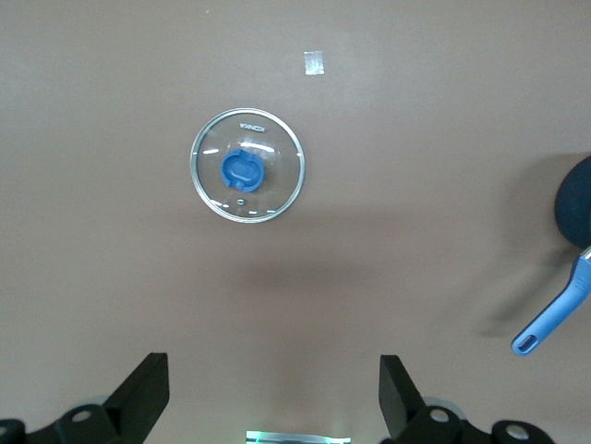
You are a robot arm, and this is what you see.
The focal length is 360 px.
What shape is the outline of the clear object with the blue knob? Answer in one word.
Round
I'm wondering how far the lid at pixel (x=248, y=166) is from the surface at (x=104, y=238). Answer in m. Just the number.
0.280
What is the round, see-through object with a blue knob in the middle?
It is a glass lid, like one for a pot or pan.
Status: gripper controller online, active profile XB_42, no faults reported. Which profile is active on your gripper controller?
The active profile is XB_42.
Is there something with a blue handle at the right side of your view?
Yes, an object with a blue handle is partly visible at the right edge.
How far off is the lid at pixel (x=248, y=166) from whoever took this picture (m)? Just the number.
0.501
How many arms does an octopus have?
An octopus has eight arms.
Quick one: the surface at (x=244, y=18) nearer the lens than the surface at (x=279, y=367)? (Y/N)
Y
What is the Euclidean distance between the surface at (x=74, y=119) and the surface at (x=524, y=202) (m)? Just the number.
0.692
